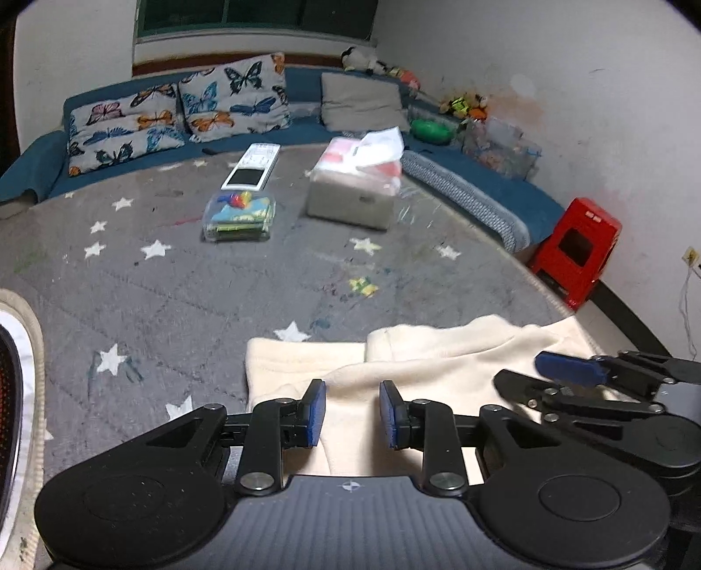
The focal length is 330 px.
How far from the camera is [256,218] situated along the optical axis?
10.97 inches

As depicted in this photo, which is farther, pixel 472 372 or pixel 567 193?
pixel 567 193

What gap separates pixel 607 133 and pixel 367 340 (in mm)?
1962

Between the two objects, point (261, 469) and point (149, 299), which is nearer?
point (261, 469)

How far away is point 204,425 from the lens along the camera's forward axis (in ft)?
0.27

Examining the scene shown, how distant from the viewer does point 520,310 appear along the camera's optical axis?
28.1 centimetres

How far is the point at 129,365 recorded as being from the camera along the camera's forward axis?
17.2 centimetres

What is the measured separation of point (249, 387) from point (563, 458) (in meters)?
0.15

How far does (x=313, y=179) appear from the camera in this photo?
30.0 cm

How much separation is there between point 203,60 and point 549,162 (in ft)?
7.43

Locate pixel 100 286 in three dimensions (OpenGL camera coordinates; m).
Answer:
(-0.208, 0.018, -0.211)

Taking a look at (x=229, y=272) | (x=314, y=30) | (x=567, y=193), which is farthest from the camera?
(x=314, y=30)

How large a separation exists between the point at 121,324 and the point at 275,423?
7.05 inches

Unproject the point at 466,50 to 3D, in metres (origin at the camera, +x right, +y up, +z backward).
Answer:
(0.813, 1.837, -1.669)

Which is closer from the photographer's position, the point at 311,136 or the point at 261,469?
the point at 261,469

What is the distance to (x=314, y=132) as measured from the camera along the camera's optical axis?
5.415 feet

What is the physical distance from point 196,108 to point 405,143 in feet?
3.89

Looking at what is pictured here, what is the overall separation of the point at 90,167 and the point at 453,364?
162.0cm

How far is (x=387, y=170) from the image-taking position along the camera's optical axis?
0.32 meters

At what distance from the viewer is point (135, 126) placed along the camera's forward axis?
1.16 metres

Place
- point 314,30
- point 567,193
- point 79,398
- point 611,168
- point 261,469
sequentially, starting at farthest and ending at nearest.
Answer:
point 314,30
point 567,193
point 611,168
point 79,398
point 261,469

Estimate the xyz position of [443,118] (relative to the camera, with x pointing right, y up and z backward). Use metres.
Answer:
(0.606, 1.274, -1.857)

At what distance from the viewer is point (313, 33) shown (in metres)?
1.95
